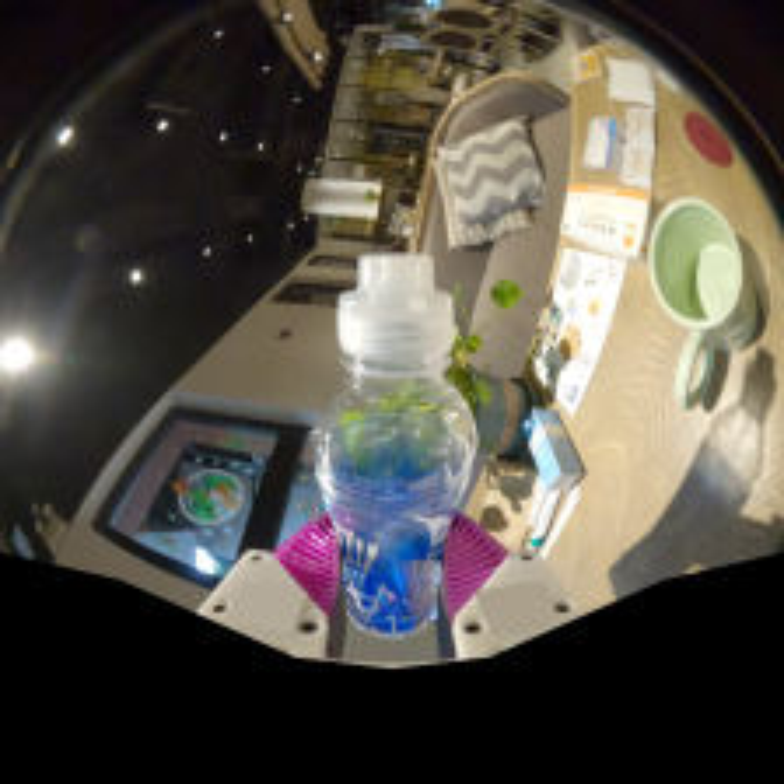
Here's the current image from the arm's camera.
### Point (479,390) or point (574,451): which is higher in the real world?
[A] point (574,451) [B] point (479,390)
B

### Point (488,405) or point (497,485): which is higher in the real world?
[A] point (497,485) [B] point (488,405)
B

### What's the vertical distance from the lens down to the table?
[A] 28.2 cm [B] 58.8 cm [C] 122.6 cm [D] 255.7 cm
A

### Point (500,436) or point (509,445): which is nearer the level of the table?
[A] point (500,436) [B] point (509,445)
B

